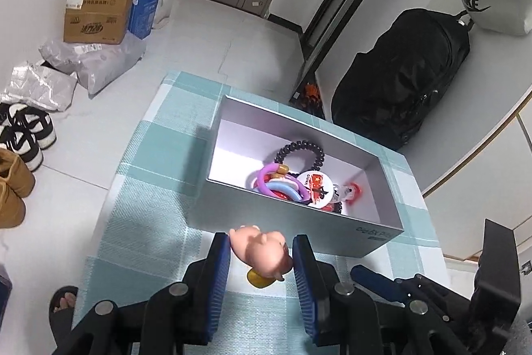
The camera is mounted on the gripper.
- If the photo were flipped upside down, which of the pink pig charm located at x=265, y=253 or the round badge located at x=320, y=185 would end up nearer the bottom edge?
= the round badge
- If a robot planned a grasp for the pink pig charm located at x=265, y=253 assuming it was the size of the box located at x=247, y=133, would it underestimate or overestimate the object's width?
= overestimate
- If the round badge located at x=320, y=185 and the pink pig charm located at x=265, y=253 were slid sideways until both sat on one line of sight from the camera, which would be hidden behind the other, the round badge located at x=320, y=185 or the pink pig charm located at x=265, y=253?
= the round badge
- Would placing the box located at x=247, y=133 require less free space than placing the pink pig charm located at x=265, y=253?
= no
